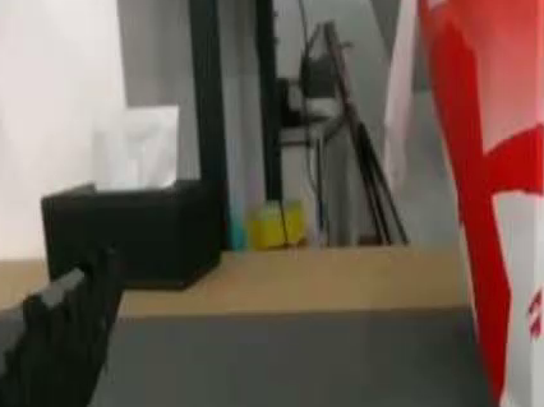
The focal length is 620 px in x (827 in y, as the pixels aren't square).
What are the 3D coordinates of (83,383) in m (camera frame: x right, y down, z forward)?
(-0.032, 0.023, 0.109)

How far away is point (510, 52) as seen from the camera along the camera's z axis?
14.64 inches

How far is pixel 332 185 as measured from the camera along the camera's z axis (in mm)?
2825

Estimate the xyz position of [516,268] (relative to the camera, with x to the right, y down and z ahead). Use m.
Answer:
(0.152, 0.030, 0.370)

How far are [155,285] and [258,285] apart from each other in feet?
0.442

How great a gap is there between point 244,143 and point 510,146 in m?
1.069

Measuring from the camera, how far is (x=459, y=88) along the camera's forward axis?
0.413 metres

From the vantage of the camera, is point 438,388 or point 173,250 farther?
point 173,250

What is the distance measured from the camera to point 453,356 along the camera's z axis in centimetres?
55.3

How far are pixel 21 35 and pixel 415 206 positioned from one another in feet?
8.343

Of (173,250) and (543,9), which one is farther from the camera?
(173,250)

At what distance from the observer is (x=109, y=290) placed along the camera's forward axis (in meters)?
0.120

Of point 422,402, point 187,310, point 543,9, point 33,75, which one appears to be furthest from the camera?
point 33,75

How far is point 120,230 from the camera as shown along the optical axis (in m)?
0.825

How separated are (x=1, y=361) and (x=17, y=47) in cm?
102.2

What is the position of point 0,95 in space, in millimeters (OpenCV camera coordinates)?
(-427, -127, 1040)

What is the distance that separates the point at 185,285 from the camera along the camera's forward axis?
81.1cm

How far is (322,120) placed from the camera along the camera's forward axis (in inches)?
99.52

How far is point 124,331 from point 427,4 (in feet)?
1.400

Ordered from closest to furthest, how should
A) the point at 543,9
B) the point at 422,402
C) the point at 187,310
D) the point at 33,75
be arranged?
the point at 543,9 → the point at 422,402 → the point at 187,310 → the point at 33,75

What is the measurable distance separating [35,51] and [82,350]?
991 millimetres

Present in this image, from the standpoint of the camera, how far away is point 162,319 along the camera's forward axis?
0.719m
